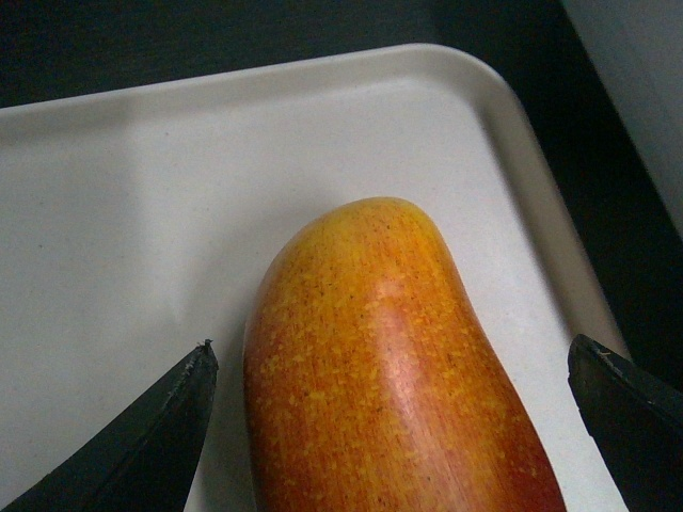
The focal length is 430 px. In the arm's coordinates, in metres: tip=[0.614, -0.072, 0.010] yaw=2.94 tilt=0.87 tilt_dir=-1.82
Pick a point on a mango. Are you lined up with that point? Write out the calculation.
Mango: at (385, 405)
Where the gripper would land if lowered straight down: (389, 360)
Offset right in the image ~ -0.005 m
Offset up in the image ~ -0.010 m
Image right, in the arm's axes = (cos(yaw), sin(yaw)) = (cos(2.94), sin(2.94)) = (-0.980, 0.200)
Image up, in the arm's axes = (-sin(yaw), cos(yaw)) = (-0.200, -0.980)
Move = offset right * image right + offset up * image up = -0.005 * (-0.980, 0.200) + (-0.010) * (-0.200, -0.980) = (0.007, 0.009) m
Target = tip + move = (0.614, -0.072) + (0.007, 0.009) = (0.621, -0.063) m
Distance to move = sqrt(0.007**2 + 0.009**2) = 0.011 m
Lined up (within 0.02 m)? 0.011 < 0.02, so yes
